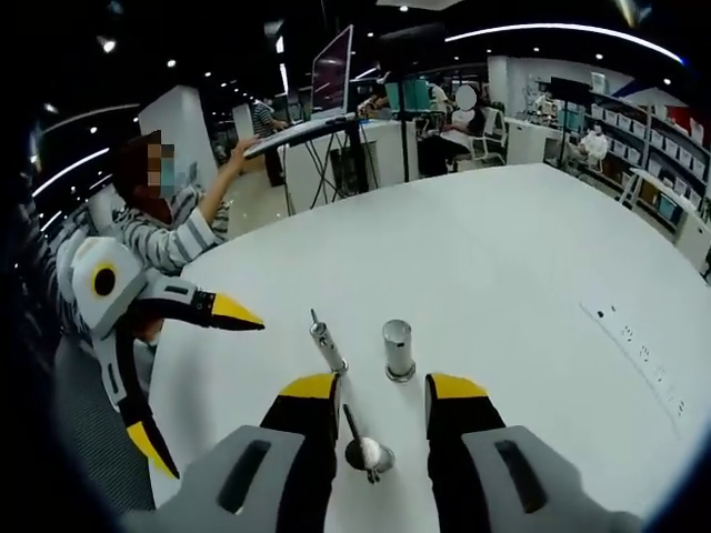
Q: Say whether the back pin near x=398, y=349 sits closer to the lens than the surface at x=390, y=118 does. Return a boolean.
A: true
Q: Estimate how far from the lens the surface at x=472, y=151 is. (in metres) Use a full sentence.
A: Looking through the camera, the surface at x=472, y=151 is about 1.846 metres away.
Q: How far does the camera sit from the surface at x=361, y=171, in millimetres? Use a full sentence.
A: Relative to the camera, the surface at x=361, y=171 sits at a depth of 724 millimetres.
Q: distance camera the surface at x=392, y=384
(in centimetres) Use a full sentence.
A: Seen from the camera, the surface at x=392, y=384 lies at a depth of 18.6 centimetres.
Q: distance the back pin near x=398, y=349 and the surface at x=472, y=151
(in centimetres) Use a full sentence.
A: The direct distance between the back pin near x=398, y=349 and the surface at x=472, y=151 works out to 226.7 centimetres.
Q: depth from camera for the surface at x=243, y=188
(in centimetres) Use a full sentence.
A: From the viewpoint of this photo, the surface at x=243, y=188 is 354.3 centimetres away.
